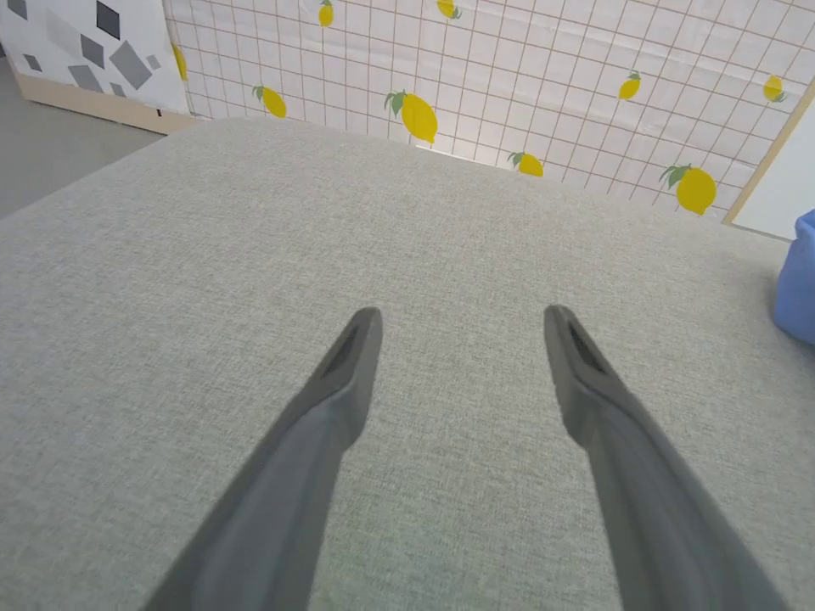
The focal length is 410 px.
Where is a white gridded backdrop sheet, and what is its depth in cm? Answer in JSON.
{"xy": [518, 69], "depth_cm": 75.9}
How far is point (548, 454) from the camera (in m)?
0.166
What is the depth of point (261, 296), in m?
0.208
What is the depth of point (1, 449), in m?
0.138
